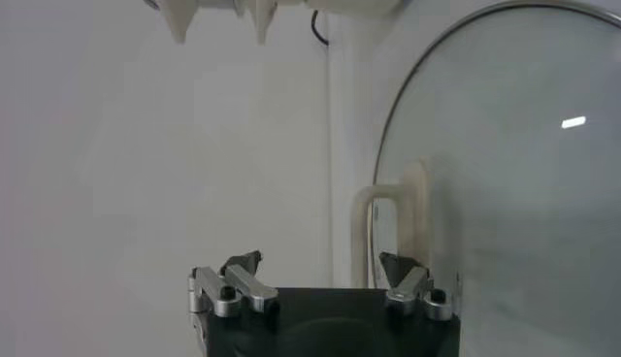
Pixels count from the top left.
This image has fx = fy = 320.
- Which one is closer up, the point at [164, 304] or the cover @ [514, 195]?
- The cover @ [514, 195].
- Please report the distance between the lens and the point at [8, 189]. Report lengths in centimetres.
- Around 49.1 cm.
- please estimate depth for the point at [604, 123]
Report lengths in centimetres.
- That's 13.0 cm.
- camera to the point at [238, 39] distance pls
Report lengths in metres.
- Somewhere near 0.559 m.
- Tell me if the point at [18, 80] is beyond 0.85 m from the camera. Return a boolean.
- false
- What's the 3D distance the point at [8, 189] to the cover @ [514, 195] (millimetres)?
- The distance is about 664 mm.
